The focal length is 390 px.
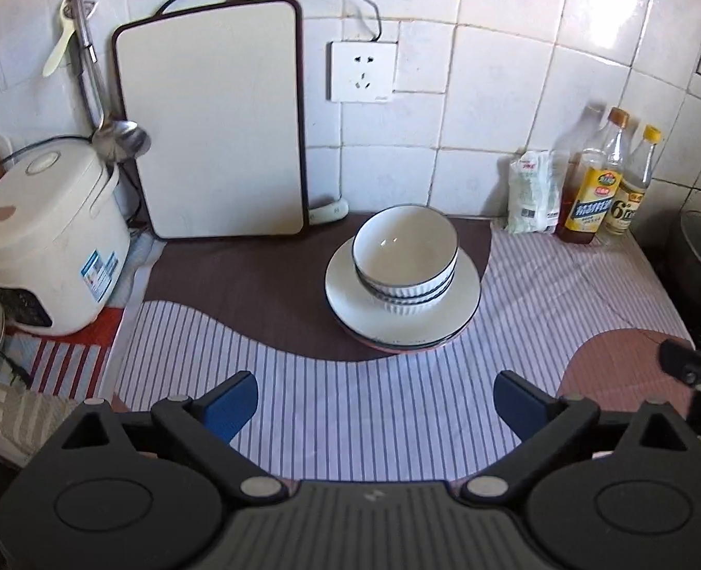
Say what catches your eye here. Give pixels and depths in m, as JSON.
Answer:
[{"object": "counter", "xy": [548, 286], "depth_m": 0.557}, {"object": "bowls", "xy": [404, 255], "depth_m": 0.443}, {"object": "white cutting board", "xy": [212, 120], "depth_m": 0.485}, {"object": "white rice cooker", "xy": [41, 239], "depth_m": 0.357}]

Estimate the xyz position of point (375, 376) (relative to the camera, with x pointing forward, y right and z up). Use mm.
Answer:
(459, 30, -110)

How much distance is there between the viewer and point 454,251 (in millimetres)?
404

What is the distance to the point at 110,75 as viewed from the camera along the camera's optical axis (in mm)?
433

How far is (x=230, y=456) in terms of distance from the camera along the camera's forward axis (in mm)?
71

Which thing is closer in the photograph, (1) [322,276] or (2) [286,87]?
(2) [286,87]

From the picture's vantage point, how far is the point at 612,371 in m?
0.454

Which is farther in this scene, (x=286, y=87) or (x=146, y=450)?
(x=286, y=87)

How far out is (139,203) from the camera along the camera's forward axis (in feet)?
2.030

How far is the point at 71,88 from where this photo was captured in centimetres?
43.2

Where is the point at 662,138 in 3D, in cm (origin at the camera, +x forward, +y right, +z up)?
(51.1, 57.7, 27.8)

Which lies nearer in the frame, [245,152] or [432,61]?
[432,61]

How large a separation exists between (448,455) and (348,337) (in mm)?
194

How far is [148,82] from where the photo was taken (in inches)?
17.25

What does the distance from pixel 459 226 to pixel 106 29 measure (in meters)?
0.658

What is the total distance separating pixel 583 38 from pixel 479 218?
1.215 feet

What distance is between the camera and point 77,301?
44.2 cm

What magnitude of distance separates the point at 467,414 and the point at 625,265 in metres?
0.457
